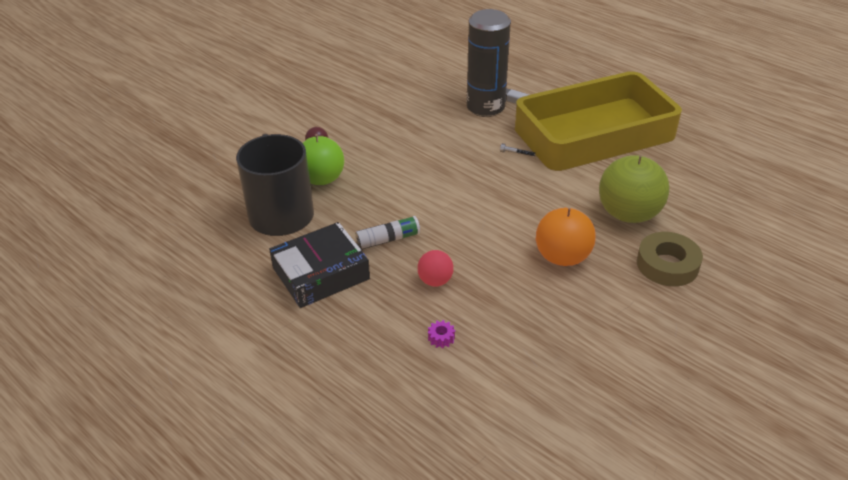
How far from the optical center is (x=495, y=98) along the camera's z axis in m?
1.083

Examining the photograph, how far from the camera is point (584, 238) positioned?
85.3 cm

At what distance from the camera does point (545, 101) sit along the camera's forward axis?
1076mm

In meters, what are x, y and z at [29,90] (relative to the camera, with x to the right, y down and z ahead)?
(-0.561, -0.213, 1.169)

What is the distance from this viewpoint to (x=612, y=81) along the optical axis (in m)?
1.099

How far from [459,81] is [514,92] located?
0.091 meters

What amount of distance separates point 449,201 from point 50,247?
0.455 m

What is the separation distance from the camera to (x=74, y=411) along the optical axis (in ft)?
2.475

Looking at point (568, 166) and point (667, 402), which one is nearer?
point (667, 402)

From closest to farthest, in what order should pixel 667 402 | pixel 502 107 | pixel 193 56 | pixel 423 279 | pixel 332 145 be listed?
pixel 667 402, pixel 423 279, pixel 332 145, pixel 502 107, pixel 193 56

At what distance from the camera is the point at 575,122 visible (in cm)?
108.7

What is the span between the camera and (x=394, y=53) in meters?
1.234

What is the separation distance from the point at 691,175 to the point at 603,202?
0.500ft

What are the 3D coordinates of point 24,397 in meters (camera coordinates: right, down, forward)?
(-0.373, 0.147, 0.767)

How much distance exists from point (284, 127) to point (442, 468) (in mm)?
557

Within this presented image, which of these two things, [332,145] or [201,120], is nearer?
[332,145]

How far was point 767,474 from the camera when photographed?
2.288ft
